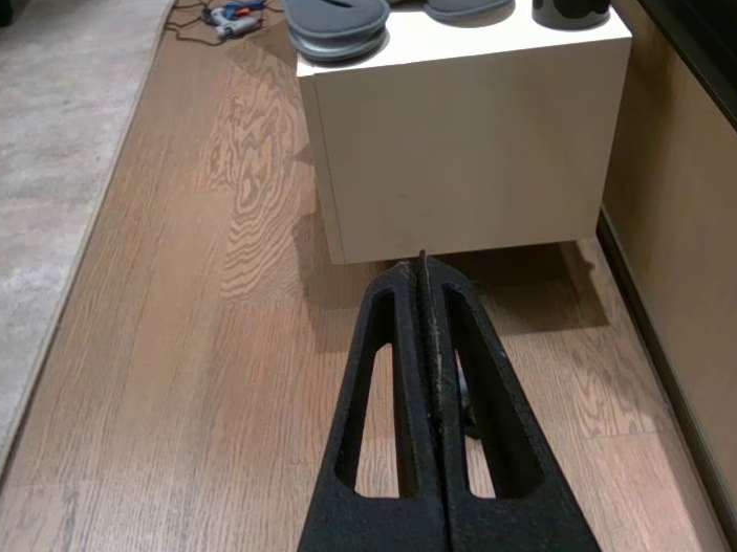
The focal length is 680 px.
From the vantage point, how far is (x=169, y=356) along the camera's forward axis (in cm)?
102.0

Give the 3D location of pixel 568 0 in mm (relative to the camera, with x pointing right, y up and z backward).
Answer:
(228, 317, -787)

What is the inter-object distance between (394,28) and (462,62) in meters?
0.106

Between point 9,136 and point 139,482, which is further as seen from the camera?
point 9,136

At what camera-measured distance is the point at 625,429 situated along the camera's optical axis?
2.845 ft

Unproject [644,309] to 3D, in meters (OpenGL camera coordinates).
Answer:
(0.387, -0.046, -0.953)

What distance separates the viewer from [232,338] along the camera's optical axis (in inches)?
40.84

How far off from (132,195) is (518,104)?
32.09 inches

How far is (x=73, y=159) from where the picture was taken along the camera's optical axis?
4.691 feet

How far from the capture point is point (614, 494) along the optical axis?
80.2cm

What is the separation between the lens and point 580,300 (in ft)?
3.385

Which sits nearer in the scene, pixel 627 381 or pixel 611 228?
pixel 627 381

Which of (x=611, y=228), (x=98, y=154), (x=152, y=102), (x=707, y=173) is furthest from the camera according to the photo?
(x=152, y=102)

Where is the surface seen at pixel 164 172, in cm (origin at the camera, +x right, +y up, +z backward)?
(-41.8, 21.2, -137.2)

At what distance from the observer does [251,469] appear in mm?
870

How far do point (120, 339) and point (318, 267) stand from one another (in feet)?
1.108

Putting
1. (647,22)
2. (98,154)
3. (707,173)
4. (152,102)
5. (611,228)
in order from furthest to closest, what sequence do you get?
(152,102) > (98,154) > (611,228) > (647,22) > (707,173)

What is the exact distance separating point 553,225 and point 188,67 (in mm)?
1105

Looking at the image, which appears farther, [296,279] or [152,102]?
[152,102]

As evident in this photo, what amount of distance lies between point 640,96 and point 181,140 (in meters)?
0.936

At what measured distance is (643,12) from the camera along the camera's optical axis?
870 mm

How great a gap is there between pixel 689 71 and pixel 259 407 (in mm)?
682

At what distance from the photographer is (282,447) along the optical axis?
889 millimetres
